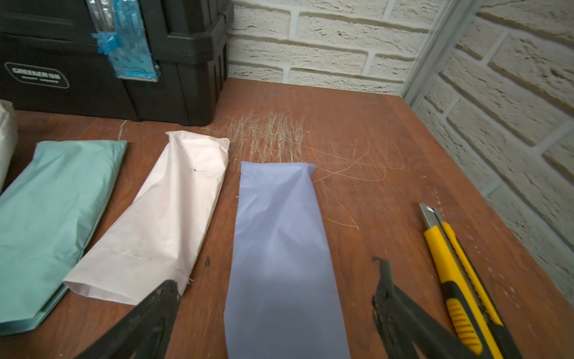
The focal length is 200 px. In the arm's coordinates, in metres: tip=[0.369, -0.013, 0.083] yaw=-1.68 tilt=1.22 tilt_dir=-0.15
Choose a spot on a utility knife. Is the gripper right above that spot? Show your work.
Utility knife: at (459, 280)
Going straight down, the gripper lands at: (270, 320)
Offset right in the image ≈ 0.166 m
Offset up in the image ≈ 0.033 m
Image right, in the arm's axes = (cos(yaw), sin(yaw)) = (cos(-1.68), sin(-1.68)) = (-0.109, -0.994)
Image up, in the arm's axes = (-sin(yaw), cos(yaw)) = (0.994, -0.109)
Move = offset right × image right + offset up × image up = 0.166 × (-0.109, -0.994) + 0.033 × (0.994, -0.109) = (0.015, -0.169) m
New position = tip + move = (0.369, -0.013) + (0.015, -0.169) = (0.384, -0.182) m
Length of the move = √(0.015² + (-0.169)²) = 0.170 m
Lined up (within 0.02 m)? 0.170 ≥ 0.02, so no
